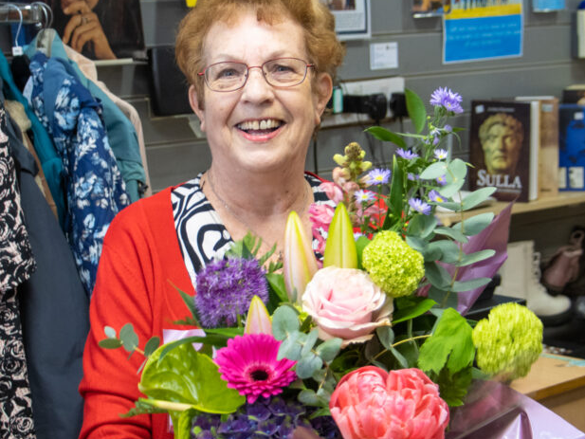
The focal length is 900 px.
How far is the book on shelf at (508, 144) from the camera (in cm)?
320.1
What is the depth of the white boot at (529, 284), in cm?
328.7
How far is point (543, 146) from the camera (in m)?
3.30
